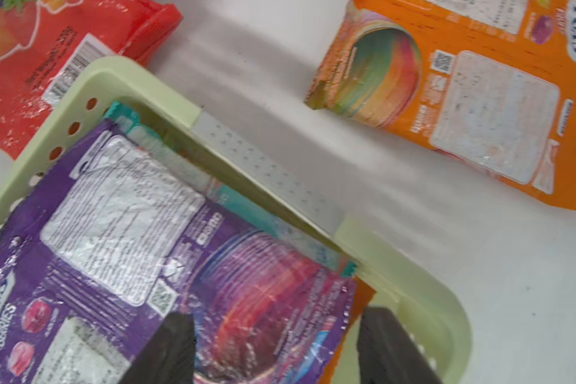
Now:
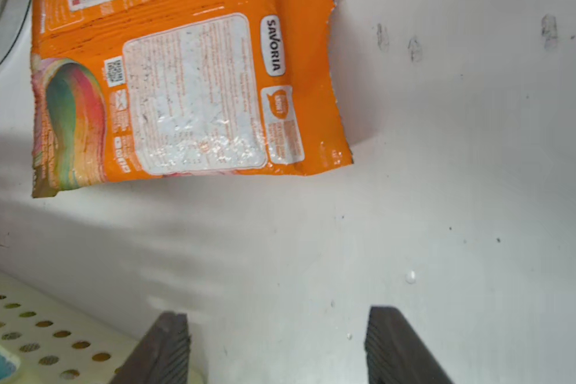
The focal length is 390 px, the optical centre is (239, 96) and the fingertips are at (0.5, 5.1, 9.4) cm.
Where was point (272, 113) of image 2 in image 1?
[549, 156]
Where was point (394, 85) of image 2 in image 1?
out of view
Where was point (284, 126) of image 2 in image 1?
[551, 168]
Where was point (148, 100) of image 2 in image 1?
[467, 97]
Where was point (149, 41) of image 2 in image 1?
[487, 62]
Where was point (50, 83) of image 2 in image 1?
[371, 32]
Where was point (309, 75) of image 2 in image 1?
out of view
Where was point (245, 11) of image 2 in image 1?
[561, 88]
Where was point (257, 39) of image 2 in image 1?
[560, 108]
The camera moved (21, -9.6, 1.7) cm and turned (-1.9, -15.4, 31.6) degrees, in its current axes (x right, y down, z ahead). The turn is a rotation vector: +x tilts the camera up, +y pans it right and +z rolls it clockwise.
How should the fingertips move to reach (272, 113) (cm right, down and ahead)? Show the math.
Same point in image 1: (549, 156)
Lens distortion: small
With the camera's turn undone = (549, 156) rotated by (1.9, 15.4, -31.6) degrees = (745, -101)
Shift in x = 745 - 272 = 473 px
Pixels from centre = 745 - 239 = 506 px
Depth = (focal length × move right - pixels from centre × move ahead) / shift = (390 × 21 - 506 × 1.7) / 473 = (8190 - 860.2) / 473 = 7329.8 / 473 = 15.5 cm
Right of the camera = (x - centre x) × depth / focal length = (272 - 239) × 15.5 / 390 = 1.3 cm
Down from the camera = (y - centre y) × depth / focal length = (113 - 96) × 15.5 / 390 = 0.7 cm
From the fingertips = (right, down, depth) - fingertips = (1.3, 0.7, 15.5) - (0.5, 5.1, 9.4) = (0.8, -4.4, 6.1) cm
Between the fingers? no
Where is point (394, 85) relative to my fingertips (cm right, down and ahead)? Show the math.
Same point in image 1: out of view, so can't triangulate
Estimated depth ≈ 14.9 cm
Right of the camera = (x - centre x) × depth / focal length = (394 - 239) × 14.9 / 390 = 5.9 cm
Down from the camera = (y - centre y) × depth / focal length = (85 - 96) × 14.9 / 390 = -0.4 cm
From the fingertips = (right, down, depth) - fingertips = (5.9, -0.4, 14.9) - (0.5, 5.1, 9.4) = (5.4, -5.5, 5.5) cm
Between the fingers? no
